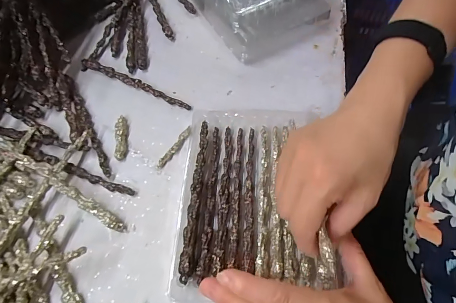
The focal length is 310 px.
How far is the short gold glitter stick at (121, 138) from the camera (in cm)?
34.1
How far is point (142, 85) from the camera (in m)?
0.374
